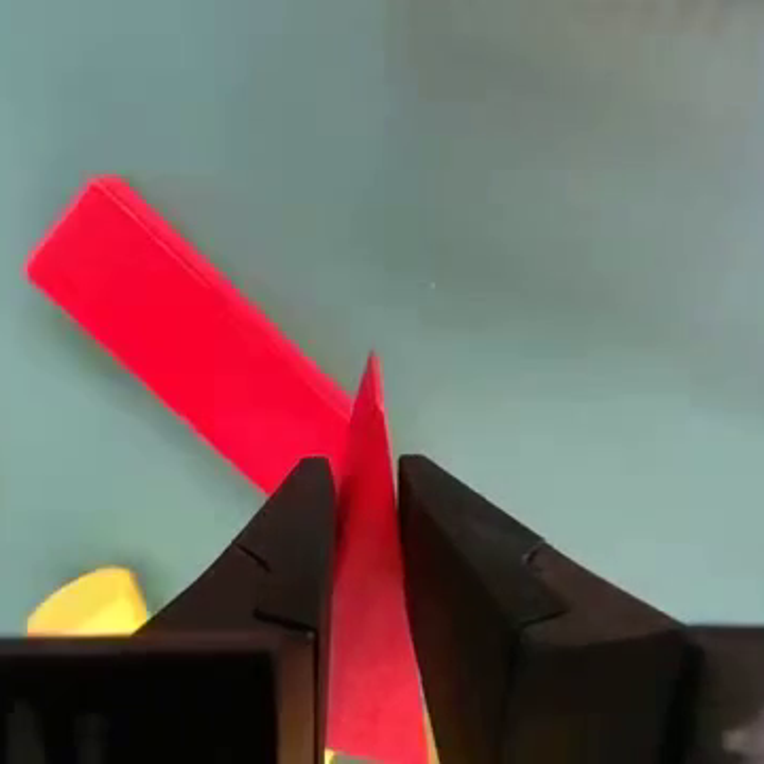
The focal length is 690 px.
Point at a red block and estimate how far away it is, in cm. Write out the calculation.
Pixel: (115, 266)
Edge pixels: (64, 218), (321, 455)
Size in pixels = sqrt((321 - 64)^2 + (455 - 218)^2) = 350 px
Physical size: about 8.2 cm
Distance from the camera = focal length * physical size / size in pixels = 690 * 8.2 / 350 = 16.2 cm
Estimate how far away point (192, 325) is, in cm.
16.3
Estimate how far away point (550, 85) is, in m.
0.151
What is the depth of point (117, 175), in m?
0.168
